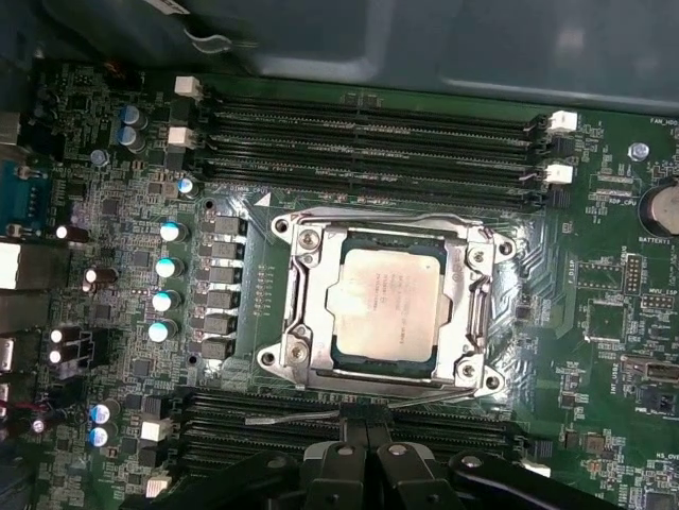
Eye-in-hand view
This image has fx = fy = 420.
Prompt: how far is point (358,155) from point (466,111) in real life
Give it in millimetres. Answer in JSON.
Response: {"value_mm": 51}

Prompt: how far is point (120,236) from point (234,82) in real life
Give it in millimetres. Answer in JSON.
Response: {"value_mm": 84}

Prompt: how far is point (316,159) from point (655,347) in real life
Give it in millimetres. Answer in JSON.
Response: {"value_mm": 165}

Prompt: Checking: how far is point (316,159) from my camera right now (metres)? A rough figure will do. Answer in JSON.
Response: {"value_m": 0.18}

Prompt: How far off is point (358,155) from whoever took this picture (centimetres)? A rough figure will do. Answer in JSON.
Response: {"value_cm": 18}

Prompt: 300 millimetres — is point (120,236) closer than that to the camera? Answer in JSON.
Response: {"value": true}

